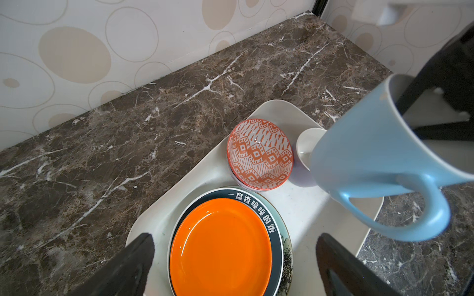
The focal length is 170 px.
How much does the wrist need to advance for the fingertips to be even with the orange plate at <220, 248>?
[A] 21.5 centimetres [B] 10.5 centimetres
[B] 10.5 centimetres
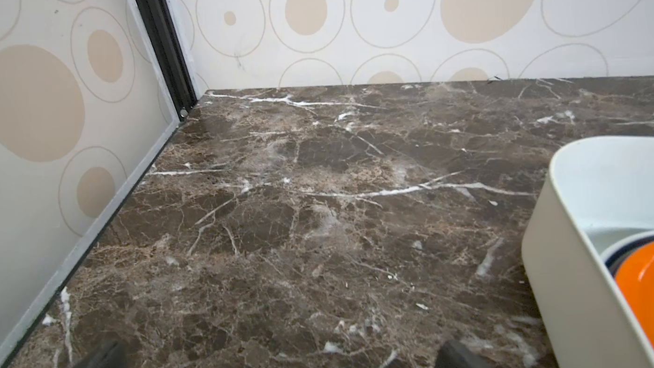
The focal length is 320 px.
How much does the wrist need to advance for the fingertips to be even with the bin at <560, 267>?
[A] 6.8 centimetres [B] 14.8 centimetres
[A] 6.8 centimetres
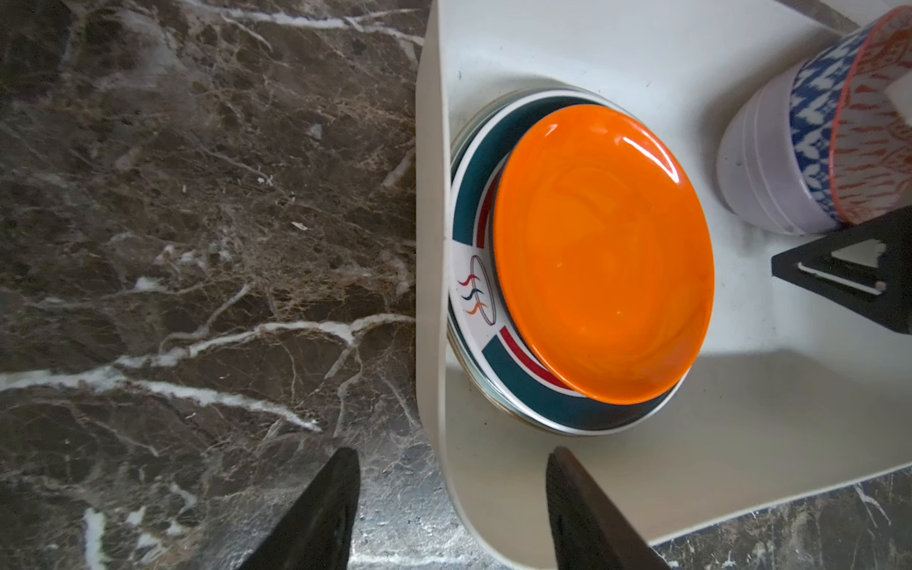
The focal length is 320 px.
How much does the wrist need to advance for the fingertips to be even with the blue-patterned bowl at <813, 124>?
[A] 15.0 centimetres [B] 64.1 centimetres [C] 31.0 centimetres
[A] 15.0 centimetres
